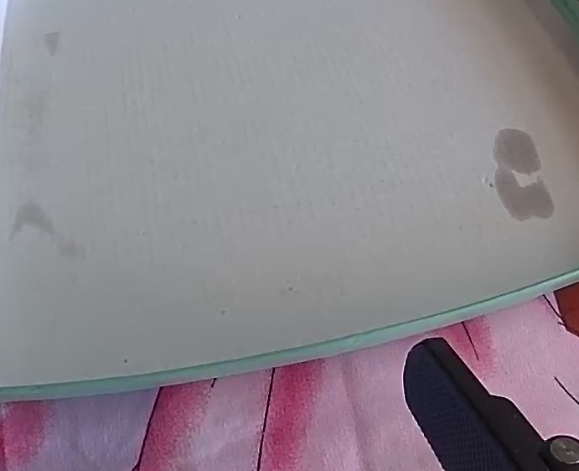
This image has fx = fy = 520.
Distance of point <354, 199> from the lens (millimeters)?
approx. 192 mm
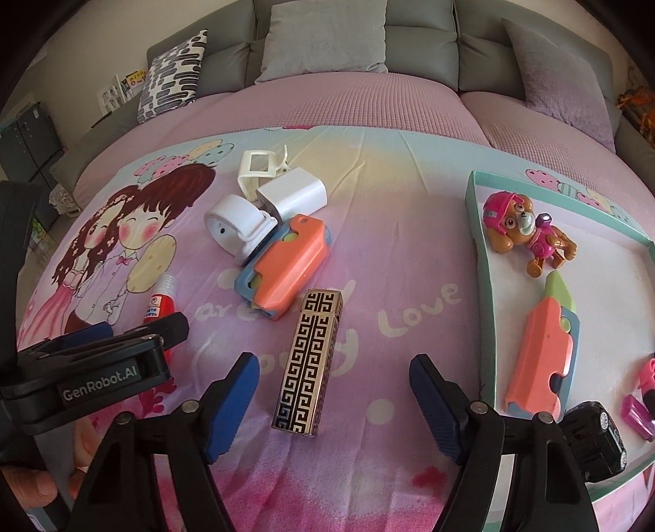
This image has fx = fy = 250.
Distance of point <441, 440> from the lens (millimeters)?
approx. 65 mm
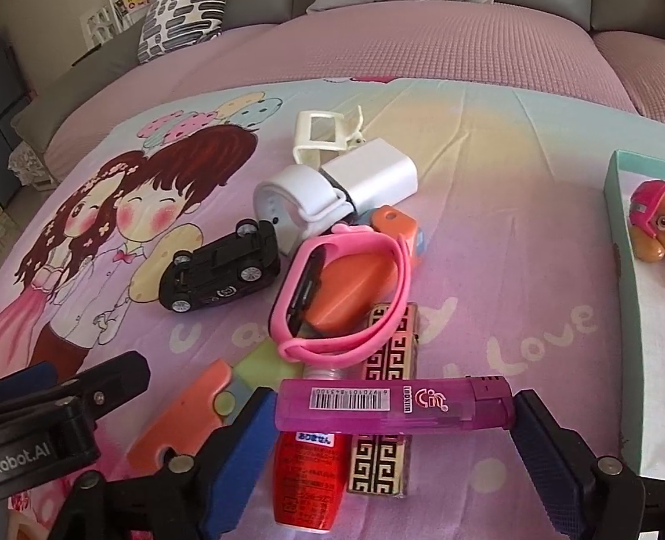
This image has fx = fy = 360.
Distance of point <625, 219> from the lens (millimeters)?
approx. 119 mm
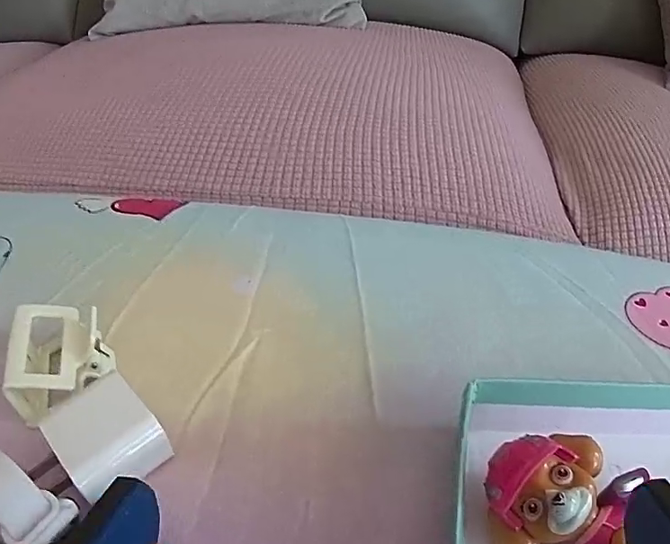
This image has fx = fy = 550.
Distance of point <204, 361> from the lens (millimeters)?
approx. 249 mm
